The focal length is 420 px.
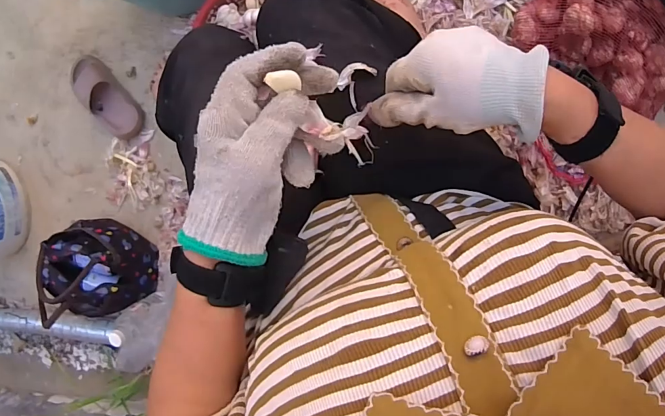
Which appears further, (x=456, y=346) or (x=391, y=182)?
(x=391, y=182)

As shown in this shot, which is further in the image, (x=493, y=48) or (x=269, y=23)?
(x=269, y=23)

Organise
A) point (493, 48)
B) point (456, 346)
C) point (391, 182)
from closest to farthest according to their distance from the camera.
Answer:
point (456, 346) → point (493, 48) → point (391, 182)

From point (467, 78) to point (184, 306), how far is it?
0.822ft

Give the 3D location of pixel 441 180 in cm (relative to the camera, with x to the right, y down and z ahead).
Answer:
(9.8, -2.3, 36.7)

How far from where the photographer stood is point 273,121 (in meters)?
0.257

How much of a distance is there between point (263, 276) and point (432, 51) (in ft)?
0.686

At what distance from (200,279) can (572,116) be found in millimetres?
275

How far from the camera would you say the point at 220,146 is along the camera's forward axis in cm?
25.1

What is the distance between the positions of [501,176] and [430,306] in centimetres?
21.2

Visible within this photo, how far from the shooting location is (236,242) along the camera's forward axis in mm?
273

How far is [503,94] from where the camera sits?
24.1 centimetres

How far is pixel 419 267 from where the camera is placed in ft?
0.802

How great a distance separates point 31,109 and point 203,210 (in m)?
0.881

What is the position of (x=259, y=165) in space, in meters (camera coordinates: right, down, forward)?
(-0.044, -0.026, 0.251)

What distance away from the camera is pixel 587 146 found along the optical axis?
0.248 metres

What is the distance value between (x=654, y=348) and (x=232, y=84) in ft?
0.921

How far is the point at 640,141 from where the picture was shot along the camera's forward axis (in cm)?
22.5

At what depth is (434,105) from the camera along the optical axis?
27.3 cm

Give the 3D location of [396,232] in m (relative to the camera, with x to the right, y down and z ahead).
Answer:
(0.051, 0.020, 0.326)

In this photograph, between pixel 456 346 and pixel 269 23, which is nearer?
pixel 456 346

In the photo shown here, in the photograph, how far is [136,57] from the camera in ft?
2.666

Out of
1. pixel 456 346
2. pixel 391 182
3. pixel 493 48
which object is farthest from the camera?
pixel 391 182
